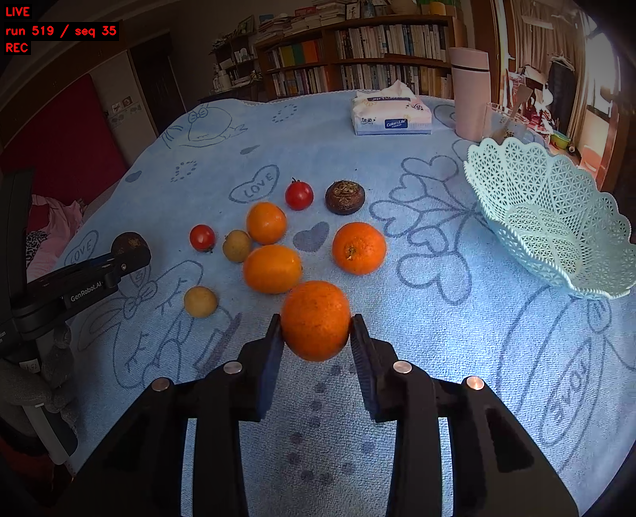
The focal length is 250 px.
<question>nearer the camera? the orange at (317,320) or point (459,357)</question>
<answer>orange at (317,320)</answer>
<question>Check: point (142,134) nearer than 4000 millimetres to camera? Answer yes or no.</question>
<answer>yes</answer>
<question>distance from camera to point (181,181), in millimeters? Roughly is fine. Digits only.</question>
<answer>348</answer>
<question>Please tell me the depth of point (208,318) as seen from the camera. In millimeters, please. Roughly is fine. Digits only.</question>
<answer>180</answer>
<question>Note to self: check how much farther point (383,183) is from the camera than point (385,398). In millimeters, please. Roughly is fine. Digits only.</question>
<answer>188</answer>
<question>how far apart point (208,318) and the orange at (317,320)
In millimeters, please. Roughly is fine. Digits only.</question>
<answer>115</answer>
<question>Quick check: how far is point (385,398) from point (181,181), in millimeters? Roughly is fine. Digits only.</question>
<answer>412</answer>
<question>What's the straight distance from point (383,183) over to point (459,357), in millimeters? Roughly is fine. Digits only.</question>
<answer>194</answer>
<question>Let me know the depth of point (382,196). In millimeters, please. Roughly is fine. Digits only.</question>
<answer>239</answer>
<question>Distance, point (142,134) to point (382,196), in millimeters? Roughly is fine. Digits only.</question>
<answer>3783</answer>
